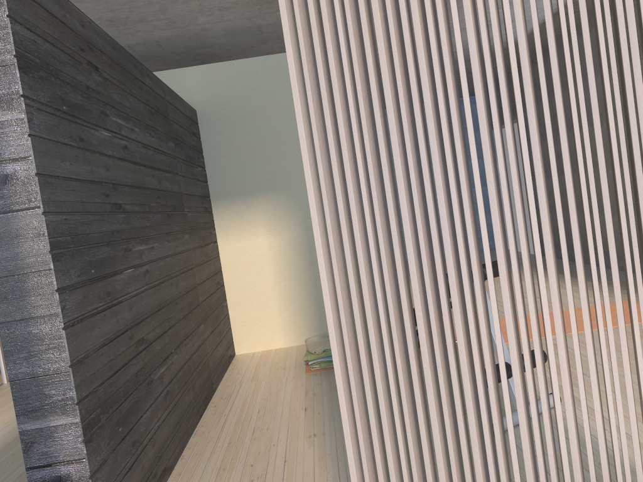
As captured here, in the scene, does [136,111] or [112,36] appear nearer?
[136,111]

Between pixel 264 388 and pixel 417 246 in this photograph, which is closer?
pixel 417 246

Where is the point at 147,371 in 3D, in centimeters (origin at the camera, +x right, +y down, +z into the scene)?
(-80, 59, 254)

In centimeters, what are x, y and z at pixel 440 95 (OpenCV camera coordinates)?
(27, -34, 128)

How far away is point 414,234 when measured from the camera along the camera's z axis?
1320mm

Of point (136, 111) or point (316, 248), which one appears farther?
point (136, 111)

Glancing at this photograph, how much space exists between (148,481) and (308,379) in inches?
64.0

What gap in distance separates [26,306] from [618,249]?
5958 mm

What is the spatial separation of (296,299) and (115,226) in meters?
2.60

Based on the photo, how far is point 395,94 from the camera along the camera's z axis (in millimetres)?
1303

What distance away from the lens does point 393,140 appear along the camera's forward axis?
50.7 inches

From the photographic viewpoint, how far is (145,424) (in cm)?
242

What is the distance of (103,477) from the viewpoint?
1932 millimetres

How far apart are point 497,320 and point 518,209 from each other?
0.26 metres

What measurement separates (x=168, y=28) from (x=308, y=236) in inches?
80.3

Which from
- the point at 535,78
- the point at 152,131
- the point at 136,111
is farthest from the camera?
the point at 535,78

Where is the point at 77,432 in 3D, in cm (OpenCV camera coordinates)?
(-80, 63, 183)

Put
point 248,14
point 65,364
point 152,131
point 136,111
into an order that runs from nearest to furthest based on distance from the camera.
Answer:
point 65,364 < point 136,111 < point 152,131 < point 248,14

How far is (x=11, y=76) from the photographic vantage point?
176cm

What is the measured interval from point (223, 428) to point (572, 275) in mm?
4599

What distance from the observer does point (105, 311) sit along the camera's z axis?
85.5 inches

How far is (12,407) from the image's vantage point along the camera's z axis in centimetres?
427

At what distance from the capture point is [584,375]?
3.14 metres
